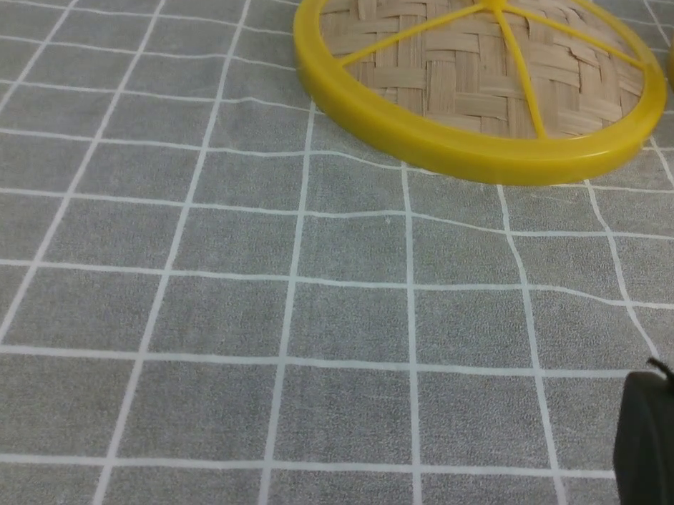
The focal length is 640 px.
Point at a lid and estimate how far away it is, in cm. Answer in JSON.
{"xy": [479, 84], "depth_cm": 33.4}
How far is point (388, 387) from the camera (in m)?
0.229
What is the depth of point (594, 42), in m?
0.378
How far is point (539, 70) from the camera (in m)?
0.346
